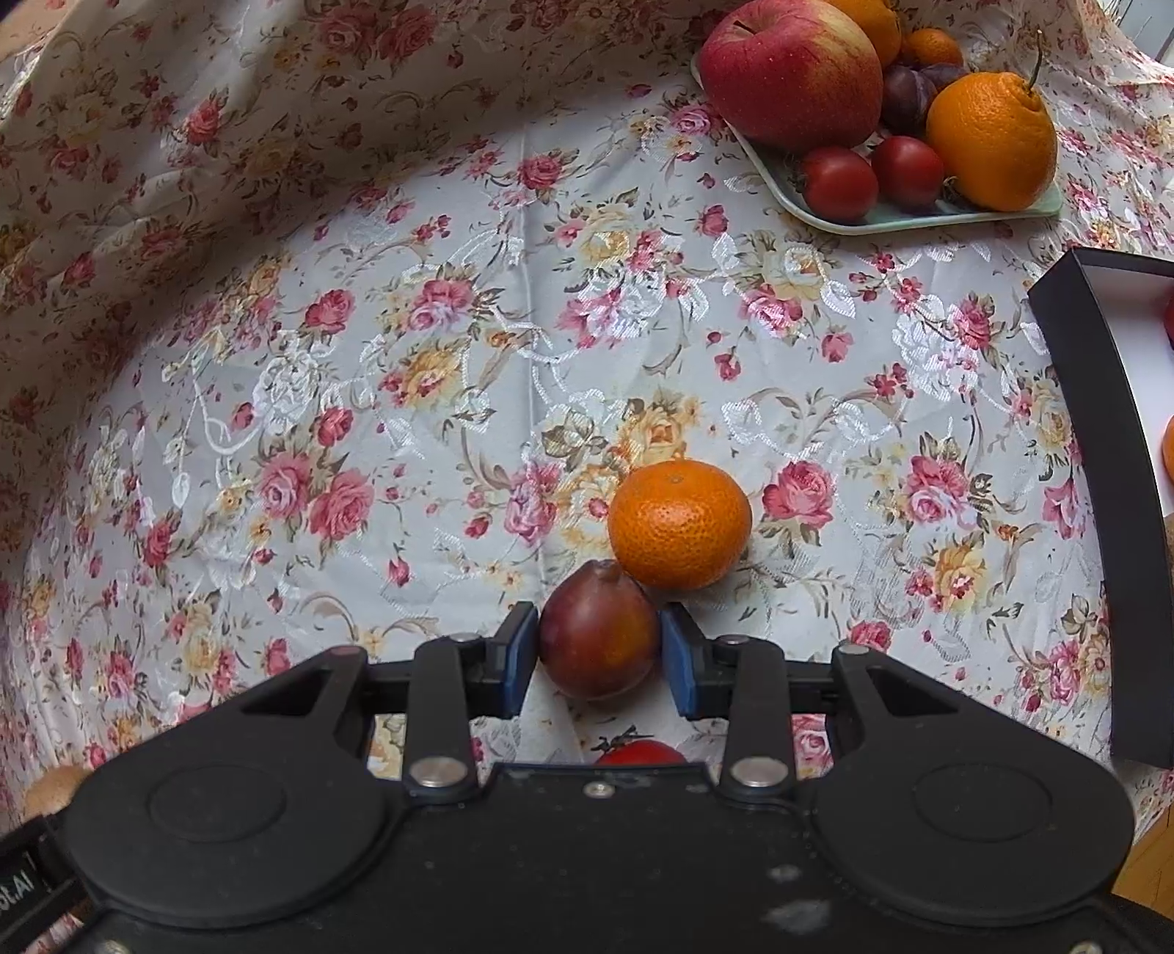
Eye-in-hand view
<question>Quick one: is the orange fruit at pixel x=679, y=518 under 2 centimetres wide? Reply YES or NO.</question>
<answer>NO</answer>
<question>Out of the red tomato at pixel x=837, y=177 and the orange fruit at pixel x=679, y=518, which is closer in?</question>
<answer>For the red tomato at pixel x=837, y=177 versus the orange fruit at pixel x=679, y=518, closer to the camera is the orange fruit.</answer>
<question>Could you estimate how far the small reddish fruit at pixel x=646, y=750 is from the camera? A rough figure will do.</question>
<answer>The range from the camera to the small reddish fruit at pixel x=646, y=750 is 13 centimetres.</answer>
